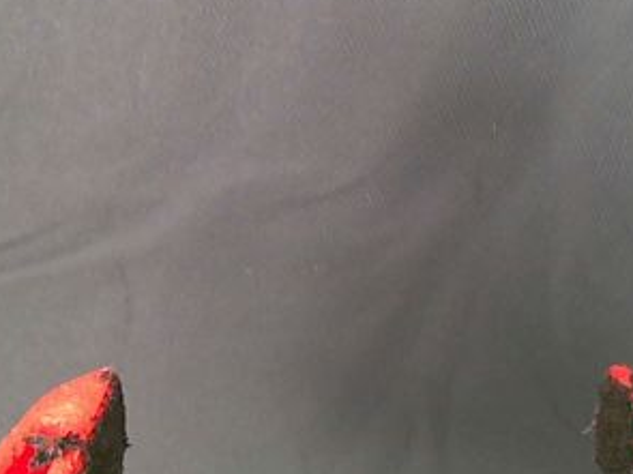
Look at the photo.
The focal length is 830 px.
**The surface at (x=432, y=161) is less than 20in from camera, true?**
Yep.

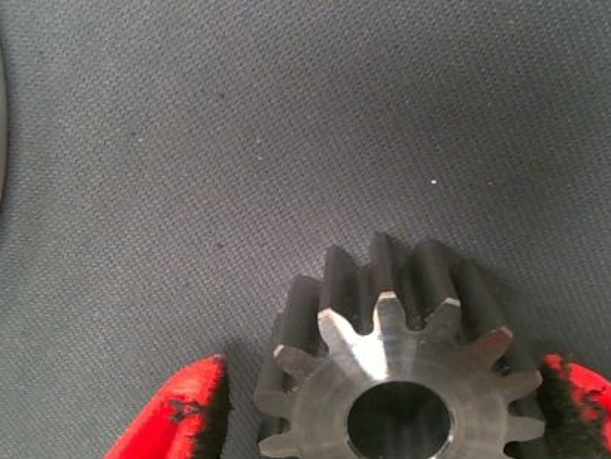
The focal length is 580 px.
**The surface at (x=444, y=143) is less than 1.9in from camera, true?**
Nope.

